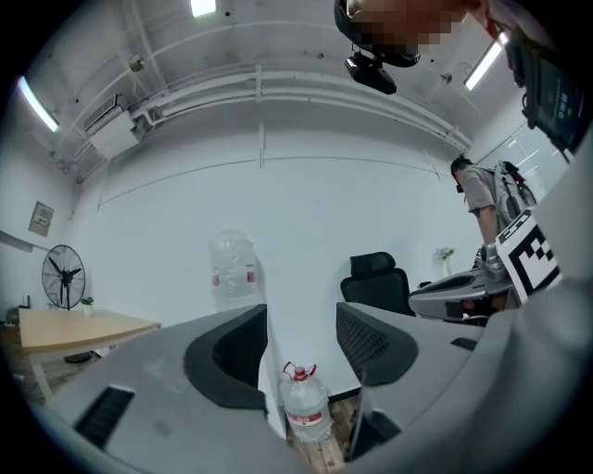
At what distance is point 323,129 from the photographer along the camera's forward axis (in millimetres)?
1446

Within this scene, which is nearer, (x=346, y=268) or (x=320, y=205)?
(x=346, y=268)

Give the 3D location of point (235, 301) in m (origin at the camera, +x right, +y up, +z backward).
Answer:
(-0.328, -0.336, -0.656)

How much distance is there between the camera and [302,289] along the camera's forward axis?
91.7 centimetres

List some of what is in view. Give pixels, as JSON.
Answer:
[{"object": "water bottle", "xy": [303, 408]}]

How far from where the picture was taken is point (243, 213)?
102.5 centimetres

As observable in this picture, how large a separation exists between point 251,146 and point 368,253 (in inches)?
58.18

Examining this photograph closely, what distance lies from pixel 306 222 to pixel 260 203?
1.273 ft

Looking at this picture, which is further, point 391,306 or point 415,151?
point 415,151

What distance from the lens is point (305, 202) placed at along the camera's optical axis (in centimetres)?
110.6

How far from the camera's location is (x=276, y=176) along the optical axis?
1152 millimetres

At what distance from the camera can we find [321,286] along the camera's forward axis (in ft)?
3.072

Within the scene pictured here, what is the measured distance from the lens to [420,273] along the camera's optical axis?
3.410ft

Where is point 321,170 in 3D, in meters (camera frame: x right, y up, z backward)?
(0.214, 0.616, -1.222)

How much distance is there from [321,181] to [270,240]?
0.677 meters

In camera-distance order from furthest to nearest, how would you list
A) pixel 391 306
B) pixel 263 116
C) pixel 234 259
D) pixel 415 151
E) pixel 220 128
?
pixel 415 151 → pixel 263 116 → pixel 220 128 → pixel 391 306 → pixel 234 259

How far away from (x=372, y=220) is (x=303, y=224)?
0.604 metres

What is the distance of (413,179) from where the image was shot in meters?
1.375
